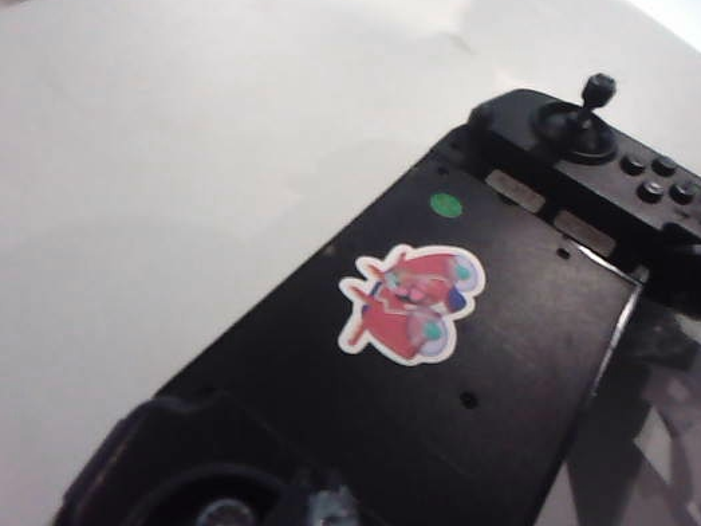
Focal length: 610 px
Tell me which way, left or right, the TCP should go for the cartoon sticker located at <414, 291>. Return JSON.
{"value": "right"}

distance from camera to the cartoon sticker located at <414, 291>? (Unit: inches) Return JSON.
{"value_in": 6.4}

